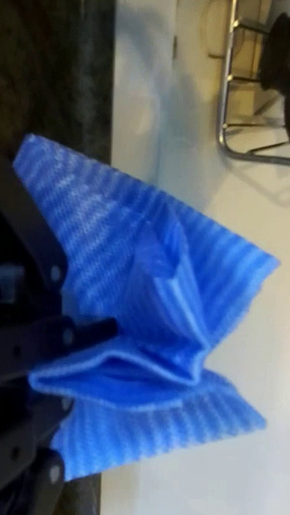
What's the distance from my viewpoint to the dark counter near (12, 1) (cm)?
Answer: Close to 20 cm.
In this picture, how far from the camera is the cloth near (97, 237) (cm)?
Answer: Maybe 15 cm.
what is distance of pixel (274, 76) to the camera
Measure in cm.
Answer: I'd say 22 cm.
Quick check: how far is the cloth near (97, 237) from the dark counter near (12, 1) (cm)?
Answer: Roughly 13 cm.
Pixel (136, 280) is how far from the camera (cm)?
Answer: The depth is 15 cm.
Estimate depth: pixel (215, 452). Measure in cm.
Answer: 32 cm from the camera.
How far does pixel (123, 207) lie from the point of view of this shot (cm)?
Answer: About 15 cm.
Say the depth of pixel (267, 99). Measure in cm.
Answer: It's 25 cm away.
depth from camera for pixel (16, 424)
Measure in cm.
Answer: Depth: 10 cm.
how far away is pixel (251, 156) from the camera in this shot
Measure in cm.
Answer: I'd estimate 22 cm.
